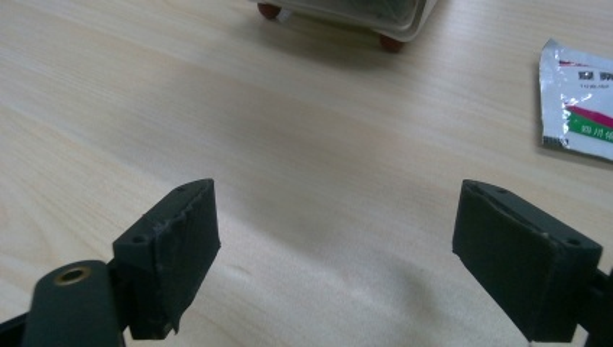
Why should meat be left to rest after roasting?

Resting lets the juices settle back through the meat, so it stays moist when it is cut.

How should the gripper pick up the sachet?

Pinch it gently by its edges.

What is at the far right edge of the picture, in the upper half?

A small printed sachet.

From this vantage point, how far off is the packet at (579, 101)?

16.3cm.

Find the depth of the surface at (217, 55).

20.2cm.

Could you check which is nearer to the camera, the surface at (459, 184) or the surface at (158, 87)?

The surface at (459, 184).

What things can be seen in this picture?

A printed sachet, the lower part of a pale object on reddish-brown feet, and two black gripper fingers over a light wood-grain surface.

what depth is the surface at (203, 168) at

15.0cm.

